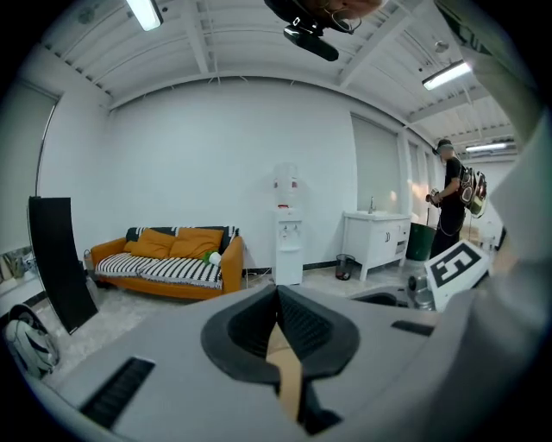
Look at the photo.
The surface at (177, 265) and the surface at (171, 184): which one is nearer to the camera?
Should be the surface at (177, 265).
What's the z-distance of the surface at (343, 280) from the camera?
I'd estimate 146 centimeters.
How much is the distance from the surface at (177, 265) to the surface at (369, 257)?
208 centimeters
